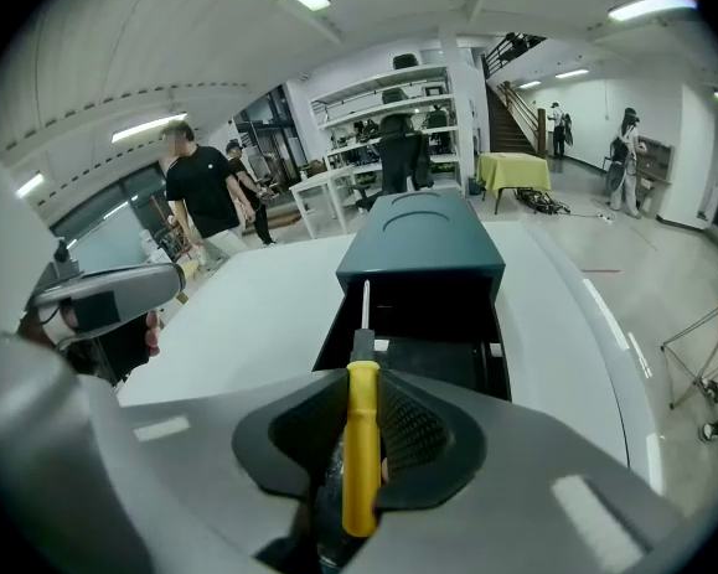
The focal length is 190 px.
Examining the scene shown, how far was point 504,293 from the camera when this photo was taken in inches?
7.66

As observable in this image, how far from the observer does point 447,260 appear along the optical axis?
0.492 feet

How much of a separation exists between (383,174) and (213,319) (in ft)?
5.329

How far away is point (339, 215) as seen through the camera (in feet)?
7.216

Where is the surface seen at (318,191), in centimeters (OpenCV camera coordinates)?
(-106.4, -244.7, 442.4)

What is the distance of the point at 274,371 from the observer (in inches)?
8.14

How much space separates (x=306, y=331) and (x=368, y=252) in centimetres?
13.3

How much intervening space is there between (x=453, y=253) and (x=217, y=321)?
0.403 meters

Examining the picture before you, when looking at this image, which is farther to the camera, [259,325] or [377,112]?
[377,112]

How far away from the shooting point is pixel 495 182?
1.563 metres

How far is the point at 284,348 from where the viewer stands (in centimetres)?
22.8

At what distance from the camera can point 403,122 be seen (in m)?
1.104

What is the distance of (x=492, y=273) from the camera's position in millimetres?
135

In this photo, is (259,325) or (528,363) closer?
(528,363)

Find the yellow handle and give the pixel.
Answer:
(360, 450)

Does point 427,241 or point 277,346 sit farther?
point 277,346

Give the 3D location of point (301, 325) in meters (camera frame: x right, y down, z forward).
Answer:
(-0.079, 0.053, 0.250)
